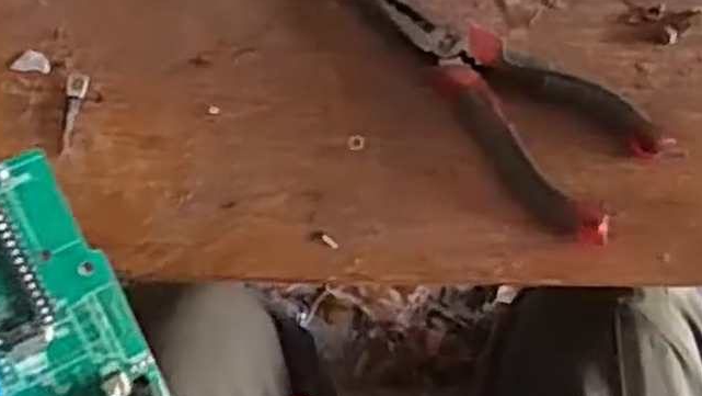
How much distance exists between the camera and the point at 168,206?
34.4 centimetres

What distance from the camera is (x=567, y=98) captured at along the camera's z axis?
13.38 inches

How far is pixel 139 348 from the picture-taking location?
9.72 inches

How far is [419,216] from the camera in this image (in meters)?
0.336

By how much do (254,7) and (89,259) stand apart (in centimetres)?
16.7

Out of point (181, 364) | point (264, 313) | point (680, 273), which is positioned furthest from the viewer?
point (264, 313)

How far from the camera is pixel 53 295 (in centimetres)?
23.4

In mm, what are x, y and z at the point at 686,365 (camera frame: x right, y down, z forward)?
(187, 93, 477)

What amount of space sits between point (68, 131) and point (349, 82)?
0.117m

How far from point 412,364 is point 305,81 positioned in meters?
0.697

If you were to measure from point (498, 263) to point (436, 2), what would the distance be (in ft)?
0.390

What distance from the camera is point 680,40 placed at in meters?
0.359

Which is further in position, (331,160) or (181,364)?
(181,364)

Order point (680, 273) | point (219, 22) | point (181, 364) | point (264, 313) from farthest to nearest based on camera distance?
point (264, 313)
point (181, 364)
point (219, 22)
point (680, 273)

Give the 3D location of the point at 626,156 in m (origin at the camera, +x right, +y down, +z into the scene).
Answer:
(0.113, -0.017, 0.341)

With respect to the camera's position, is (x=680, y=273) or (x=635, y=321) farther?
(x=635, y=321)

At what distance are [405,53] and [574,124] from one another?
2.97 inches

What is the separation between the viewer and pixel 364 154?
0.346 metres

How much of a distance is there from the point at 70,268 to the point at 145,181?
0.117 meters

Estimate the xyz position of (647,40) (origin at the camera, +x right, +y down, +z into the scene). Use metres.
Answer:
(0.130, -0.069, 0.360)

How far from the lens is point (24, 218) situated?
0.226 metres

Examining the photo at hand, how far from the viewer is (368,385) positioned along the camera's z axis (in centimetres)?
97.8
